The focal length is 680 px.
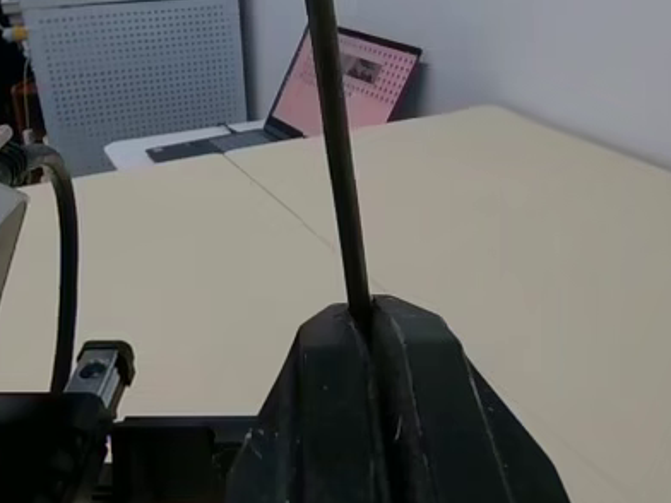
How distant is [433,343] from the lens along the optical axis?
0.256ft

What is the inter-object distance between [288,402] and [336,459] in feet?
0.04

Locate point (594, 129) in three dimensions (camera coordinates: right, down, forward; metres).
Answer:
(0.289, -0.136, 0.766)

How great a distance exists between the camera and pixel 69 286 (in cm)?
19.6

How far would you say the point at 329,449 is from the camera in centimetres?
6.4

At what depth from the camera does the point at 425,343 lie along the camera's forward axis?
78 millimetres

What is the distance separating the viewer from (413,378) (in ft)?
0.24

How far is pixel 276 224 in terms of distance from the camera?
588 mm

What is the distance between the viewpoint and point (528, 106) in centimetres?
83.6

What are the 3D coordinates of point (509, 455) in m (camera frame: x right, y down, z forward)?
(0.017, 0.020, 0.066)

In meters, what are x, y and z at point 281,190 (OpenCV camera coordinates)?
(-0.052, -0.059, 0.659)

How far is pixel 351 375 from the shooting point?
0.07 meters

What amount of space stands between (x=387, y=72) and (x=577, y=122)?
29.4 centimetres

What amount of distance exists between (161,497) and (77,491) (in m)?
0.04

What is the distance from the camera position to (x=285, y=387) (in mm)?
75
